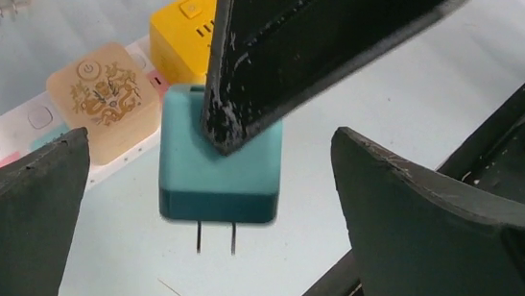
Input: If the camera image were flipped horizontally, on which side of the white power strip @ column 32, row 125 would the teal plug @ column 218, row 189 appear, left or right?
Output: Left.
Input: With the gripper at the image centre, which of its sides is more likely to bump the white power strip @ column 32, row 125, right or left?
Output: Left.
